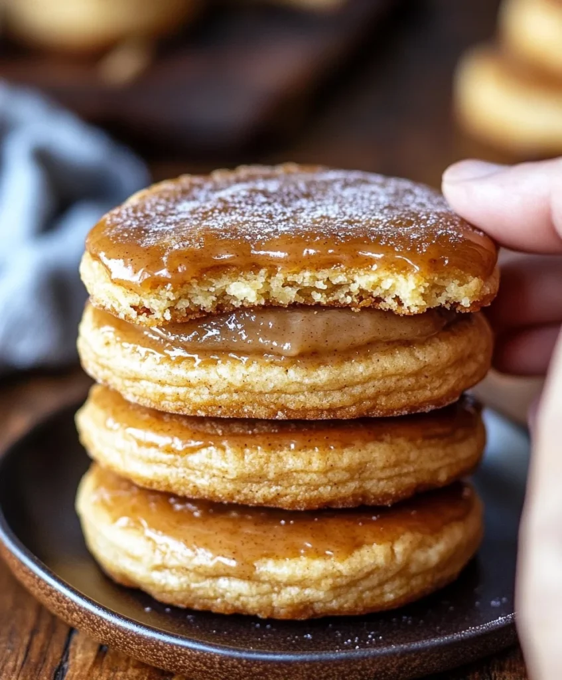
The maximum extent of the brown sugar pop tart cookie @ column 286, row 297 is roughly 0.072 m.
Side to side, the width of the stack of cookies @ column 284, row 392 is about 0.072 m.
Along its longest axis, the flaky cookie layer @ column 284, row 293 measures 0.071 m.
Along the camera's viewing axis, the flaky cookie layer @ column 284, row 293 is 0.249 m out.
